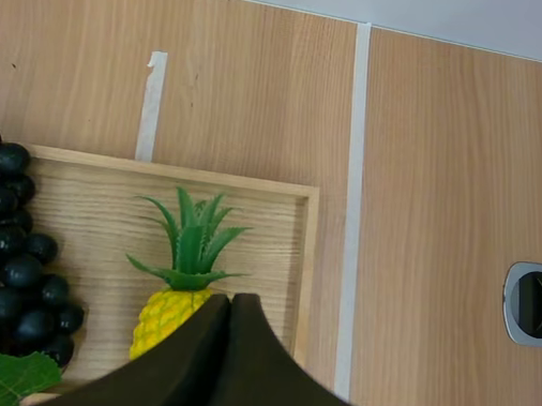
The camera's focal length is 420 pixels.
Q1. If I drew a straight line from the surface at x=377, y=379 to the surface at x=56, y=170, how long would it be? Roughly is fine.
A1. 0.28 m

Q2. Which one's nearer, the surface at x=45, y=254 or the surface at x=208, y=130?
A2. the surface at x=45, y=254

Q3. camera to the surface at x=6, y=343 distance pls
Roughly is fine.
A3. 0.25 m

